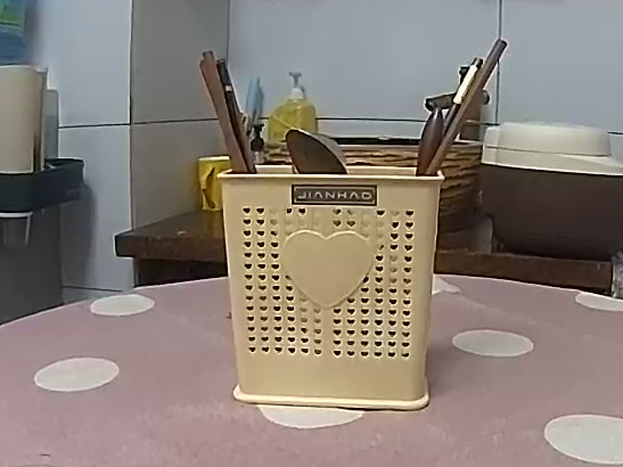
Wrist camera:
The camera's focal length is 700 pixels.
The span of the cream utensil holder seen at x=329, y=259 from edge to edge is 13.0 cm.
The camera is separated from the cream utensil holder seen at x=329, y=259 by 43.9 cm.
